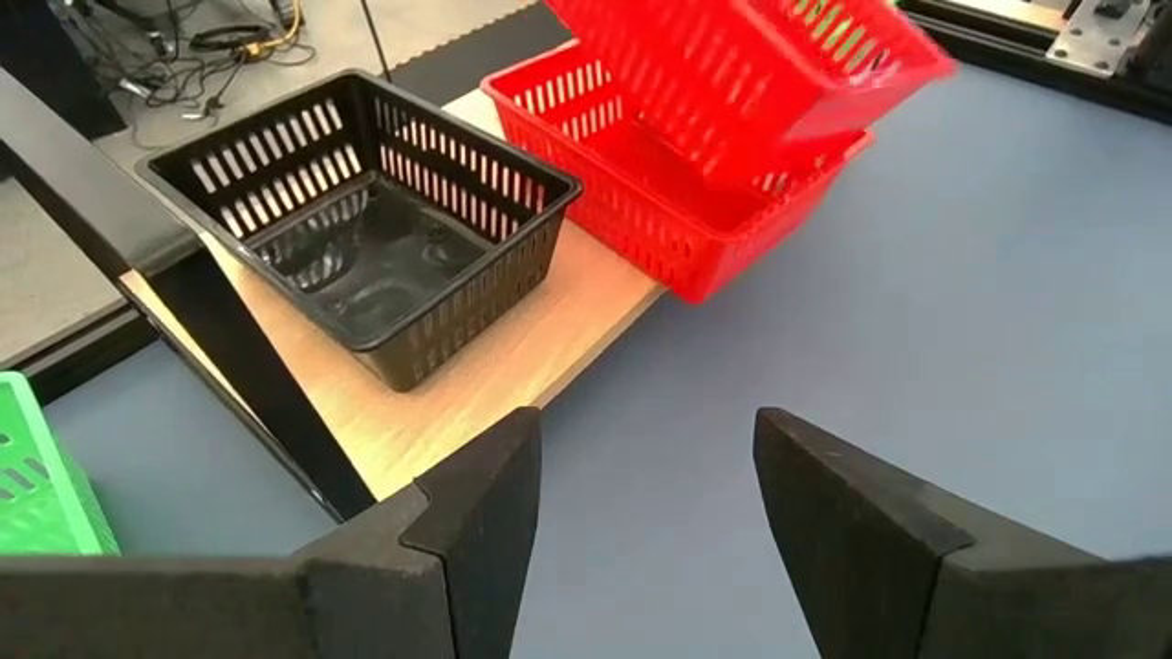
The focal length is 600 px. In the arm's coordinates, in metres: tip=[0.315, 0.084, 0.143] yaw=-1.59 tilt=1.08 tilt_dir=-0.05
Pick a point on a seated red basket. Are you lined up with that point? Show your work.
Seated red basket: pixel (661, 202)
Spot straight below the gripper: (596, 656)
Gap right in the picture ≈ 0.023 m
Gap up in the picture ≈ 0.149 m
Picture right, in the arm's axes = (cos(yaw), sin(yaw)) = (cos(-1.59), sin(-1.59)) = (-0.019, -1.000)
Picture up, in the arm's axes = (-sin(yaw), cos(yaw)) = (1.000, -0.019)
Move = gap right × picture right + gap up × picture up = 0.023 × (-0.019, -1.000) + 0.149 × (1.000, -0.019) = (0.149, -0.026) m
Target = tip + move = (0.315, 0.084) + (0.149, -0.026) = (0.464, 0.058) m
Distance to move = √(0.149² + (-0.026)²) = 0.151 m
Lined up (within 0.02 m)? 0.151 ≥ 0.02, so no
